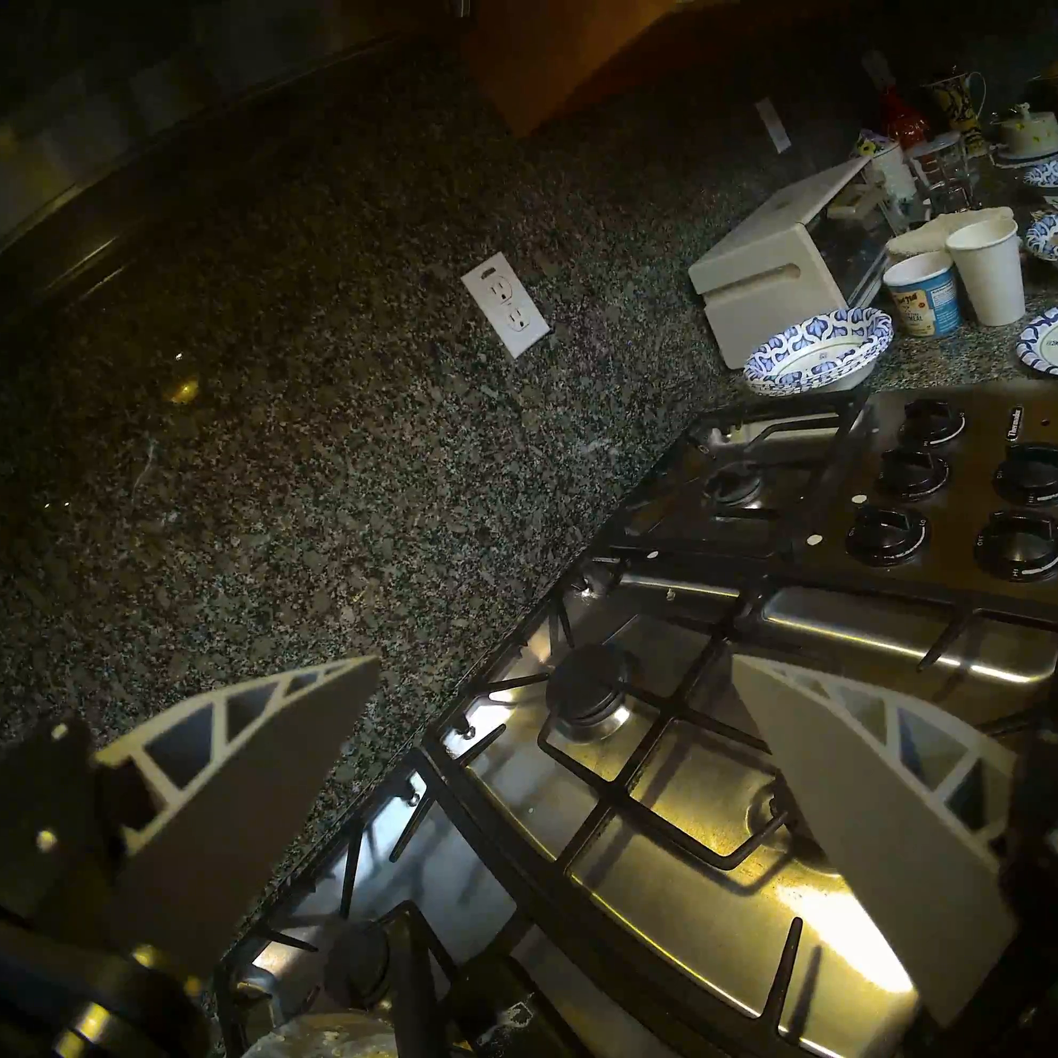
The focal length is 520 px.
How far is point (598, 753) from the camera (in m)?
0.404
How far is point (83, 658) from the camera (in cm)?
39.2
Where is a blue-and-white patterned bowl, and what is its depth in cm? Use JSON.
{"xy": [778, 376], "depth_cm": 59.4}
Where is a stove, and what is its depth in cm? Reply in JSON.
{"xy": [593, 824], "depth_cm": 33.8}
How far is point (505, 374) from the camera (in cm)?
62.3
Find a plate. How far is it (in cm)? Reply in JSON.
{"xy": [1049, 343], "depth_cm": 44.2}
